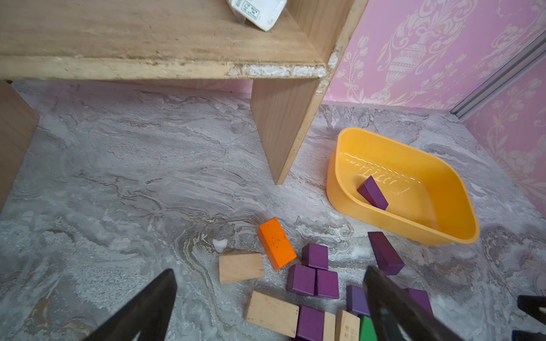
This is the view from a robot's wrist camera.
Question: Tell me the coordinates of the purple bar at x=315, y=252 in the camera's frame of reference, where the axes are x right, y down, z forward, in mm.
Answer: [64, 113, 271]

